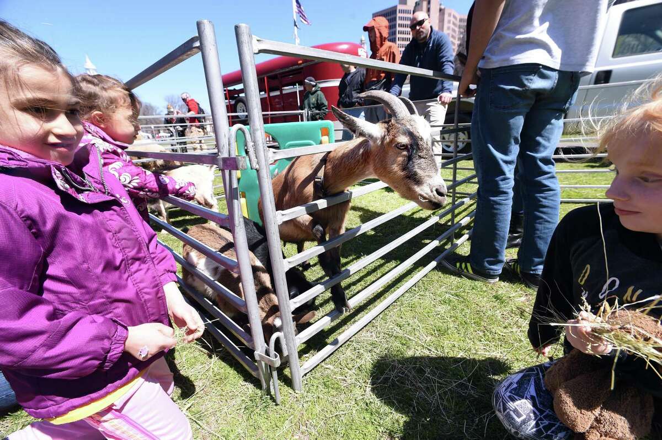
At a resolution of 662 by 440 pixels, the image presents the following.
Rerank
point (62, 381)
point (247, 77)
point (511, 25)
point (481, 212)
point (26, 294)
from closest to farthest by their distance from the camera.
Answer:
point (26, 294)
point (62, 381)
point (247, 77)
point (511, 25)
point (481, 212)

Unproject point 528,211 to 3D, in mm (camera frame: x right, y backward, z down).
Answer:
(1751, -2643, -78)

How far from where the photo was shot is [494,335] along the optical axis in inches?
91.7

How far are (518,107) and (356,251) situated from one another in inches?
94.8

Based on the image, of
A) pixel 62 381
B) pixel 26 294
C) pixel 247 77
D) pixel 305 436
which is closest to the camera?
pixel 26 294

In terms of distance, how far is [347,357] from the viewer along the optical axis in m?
2.24

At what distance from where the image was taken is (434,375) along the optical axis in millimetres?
2025

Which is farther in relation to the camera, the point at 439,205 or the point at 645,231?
the point at 439,205

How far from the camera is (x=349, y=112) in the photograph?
644cm

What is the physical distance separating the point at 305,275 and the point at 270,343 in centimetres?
183

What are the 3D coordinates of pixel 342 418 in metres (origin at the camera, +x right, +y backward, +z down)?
(0.07, -1.80, 1.20)

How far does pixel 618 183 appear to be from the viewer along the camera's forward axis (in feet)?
3.35

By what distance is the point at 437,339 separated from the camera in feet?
7.72

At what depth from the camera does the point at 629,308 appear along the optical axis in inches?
40.6

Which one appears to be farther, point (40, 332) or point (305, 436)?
point (305, 436)

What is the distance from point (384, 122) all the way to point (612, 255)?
1825mm

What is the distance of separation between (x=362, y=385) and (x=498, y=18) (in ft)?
9.28

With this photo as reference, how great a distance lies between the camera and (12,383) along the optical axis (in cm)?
97

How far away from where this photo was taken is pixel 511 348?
2191 millimetres

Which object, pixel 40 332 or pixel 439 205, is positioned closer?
pixel 40 332

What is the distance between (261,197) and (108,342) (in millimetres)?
839

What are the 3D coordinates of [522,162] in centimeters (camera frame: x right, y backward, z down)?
(173, -270, -52)

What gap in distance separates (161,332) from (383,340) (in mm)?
1699
